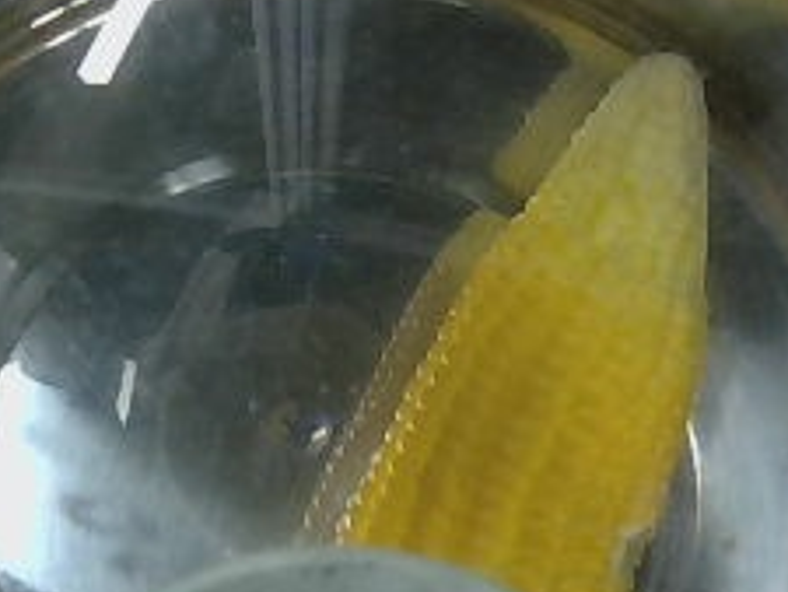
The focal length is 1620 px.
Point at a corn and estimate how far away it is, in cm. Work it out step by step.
Pixel: (509, 450)
Edges: (434, 265), (698, 378)
Span in pixels = sqrt((698 - 434)^2 + (378 - 265)^2) = 287 px
Real span: about 4.3 cm
Distance from the camera = focal length * real span / span in pixels = 1620 * 4.3 / 287 = 24.3 cm
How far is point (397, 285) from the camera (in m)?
0.257
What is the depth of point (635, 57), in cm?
23.6
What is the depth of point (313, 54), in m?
0.231
